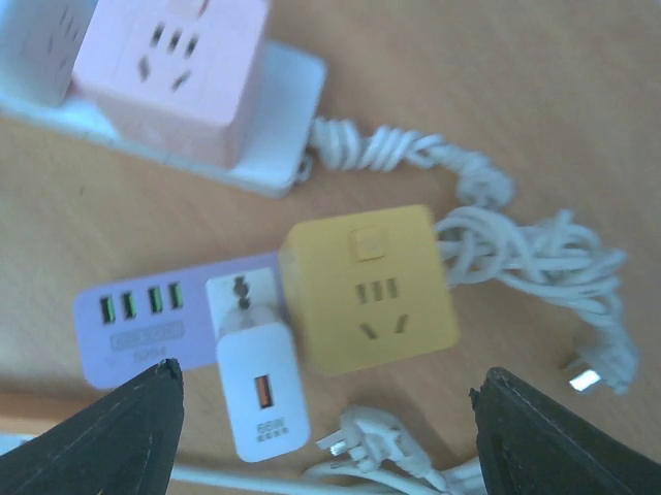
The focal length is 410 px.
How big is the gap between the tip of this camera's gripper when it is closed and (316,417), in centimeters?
15.5

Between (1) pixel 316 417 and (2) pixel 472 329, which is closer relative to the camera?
(1) pixel 316 417

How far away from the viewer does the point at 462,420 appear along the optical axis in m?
0.254

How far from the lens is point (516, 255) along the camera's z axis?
236 millimetres

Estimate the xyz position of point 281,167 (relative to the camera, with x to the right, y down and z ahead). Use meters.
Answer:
(-0.024, -0.041, 0.215)

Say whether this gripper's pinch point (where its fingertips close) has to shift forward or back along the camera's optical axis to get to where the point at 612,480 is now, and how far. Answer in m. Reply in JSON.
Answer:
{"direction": "back", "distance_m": 0.044}

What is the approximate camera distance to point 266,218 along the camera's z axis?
240 mm

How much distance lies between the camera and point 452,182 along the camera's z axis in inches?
10.54

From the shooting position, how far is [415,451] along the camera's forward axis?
0.717 feet

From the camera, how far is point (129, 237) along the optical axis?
223mm

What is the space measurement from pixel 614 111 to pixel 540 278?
0.163 m

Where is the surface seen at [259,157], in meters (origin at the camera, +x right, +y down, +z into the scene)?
(-0.035, -0.046, 0.213)

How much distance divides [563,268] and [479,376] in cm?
8.5

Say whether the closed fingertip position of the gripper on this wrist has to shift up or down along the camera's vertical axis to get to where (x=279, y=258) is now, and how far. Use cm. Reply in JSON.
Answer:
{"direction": "up", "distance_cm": 2.7}

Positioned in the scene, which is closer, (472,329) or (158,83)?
(158,83)

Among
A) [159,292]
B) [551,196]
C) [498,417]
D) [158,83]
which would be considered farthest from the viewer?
[551,196]

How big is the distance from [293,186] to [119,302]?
114mm

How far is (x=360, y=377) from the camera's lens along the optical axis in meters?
0.243

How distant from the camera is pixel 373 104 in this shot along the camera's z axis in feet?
0.858

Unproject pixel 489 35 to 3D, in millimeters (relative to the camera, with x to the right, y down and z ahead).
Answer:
(114, -148, 285)

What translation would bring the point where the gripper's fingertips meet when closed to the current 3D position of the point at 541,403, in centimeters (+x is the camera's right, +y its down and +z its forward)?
(3.7, -0.6, -2.4)

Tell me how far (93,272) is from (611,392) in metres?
0.341

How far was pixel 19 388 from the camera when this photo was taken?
20.5 centimetres

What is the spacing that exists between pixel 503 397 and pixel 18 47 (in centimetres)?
19.7

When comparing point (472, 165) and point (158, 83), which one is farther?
point (472, 165)

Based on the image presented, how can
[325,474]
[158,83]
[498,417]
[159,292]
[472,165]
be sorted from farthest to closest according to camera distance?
[472,165] > [325,474] > [159,292] > [158,83] > [498,417]

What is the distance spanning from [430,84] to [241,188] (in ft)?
0.475
